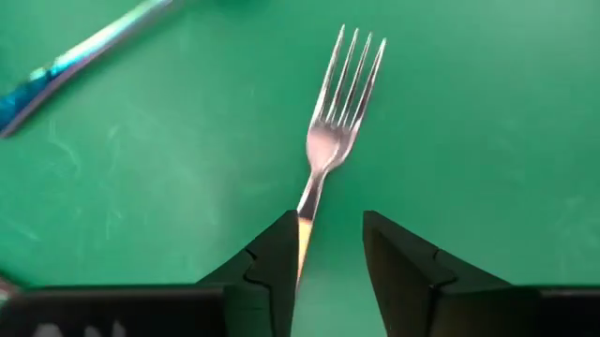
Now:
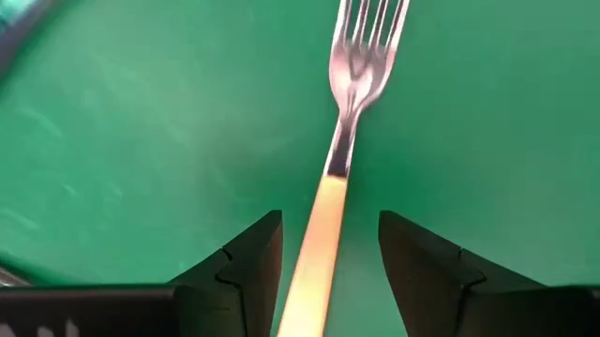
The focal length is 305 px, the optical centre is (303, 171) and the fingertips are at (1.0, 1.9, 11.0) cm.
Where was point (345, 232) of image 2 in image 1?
[307, 264]
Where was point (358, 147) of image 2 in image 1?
[323, 198]
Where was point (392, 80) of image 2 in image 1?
[353, 150]
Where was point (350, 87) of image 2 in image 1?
[321, 152]
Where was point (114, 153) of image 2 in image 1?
[126, 183]
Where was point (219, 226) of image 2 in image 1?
[207, 250]
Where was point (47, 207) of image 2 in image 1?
[54, 223]
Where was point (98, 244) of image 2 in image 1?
[95, 259]
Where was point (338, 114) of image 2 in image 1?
[311, 172]
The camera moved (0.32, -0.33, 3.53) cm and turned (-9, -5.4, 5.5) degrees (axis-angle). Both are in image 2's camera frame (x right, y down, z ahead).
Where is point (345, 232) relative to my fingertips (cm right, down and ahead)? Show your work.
Match in image 1: (307, 264)
Lens distortion: small
Corrected for the turn = (307, 264) rotated by (9, 5.4, -5.5) degrees = (342, 212)
Disparity in y = 212 - 232 = -20 px
Pixels from centre = 212 - 171 = 41 px
Depth = (focal length * move down - pixels from centre * move ahead) / disparity = (305 * (-0.33) - 41 * 3.53) / (-20) = (-100.65 - 144.73) / (-20) = -245.38 / (-20) = 12.3 cm
Right of the camera = (x - centre x) * depth / focal length = (345 - 303) * 12.3 / 305 = 1.7 cm
Down from the camera = (y - centre y) * depth / focal length = (232 - 171) * 12.3 / 305 = 2.5 cm
From the fingertips = (right, down, depth) - fingertips = (1.7, 2.5, 12.3) - (1.0, 1.9, 11.0) = (0.7, 0.6, 1.3) cm
If I closed now, would that point be between the fingertips? maybe
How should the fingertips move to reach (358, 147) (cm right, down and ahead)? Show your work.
Match in image 1: (323, 198)
Lens distortion: small
Corrected for the turn = (323, 198) rotated by (9, 5.4, -5.5) degrees = (352, 147)
Disparity in x = 352 - 358 = -6 px, too small to triangulate
Depth ≈ 11.3 cm
Right of the camera = (x - centre x) * depth / focal length = (358 - 303) * 11.3 / 305 = 2.0 cm
Down from the camera = (y - centre y) * depth / focal length = (147 - 171) * 11.3 / 305 = -0.9 cm
From the fingertips = (right, down, depth) - fingertips = (2.0, -0.9, 11.3) - (1.0, 1.9, 11.0) = (1.0, -2.8, 0.3) cm
If I closed now, would that point be between the fingertips? no
